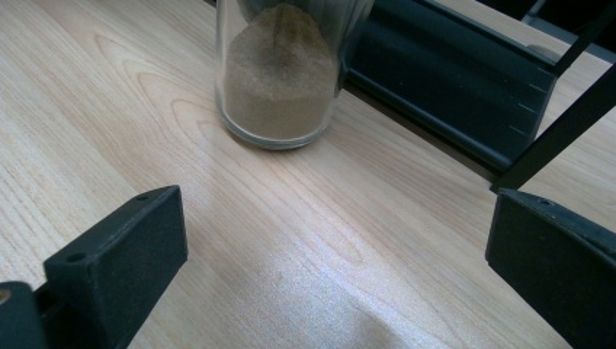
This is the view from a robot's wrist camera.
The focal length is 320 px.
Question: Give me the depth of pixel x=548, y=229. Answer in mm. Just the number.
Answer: 71

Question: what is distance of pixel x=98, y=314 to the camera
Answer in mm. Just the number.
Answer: 55

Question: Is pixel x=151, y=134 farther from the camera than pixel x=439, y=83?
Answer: no

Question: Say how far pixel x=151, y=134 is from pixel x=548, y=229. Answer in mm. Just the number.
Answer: 153

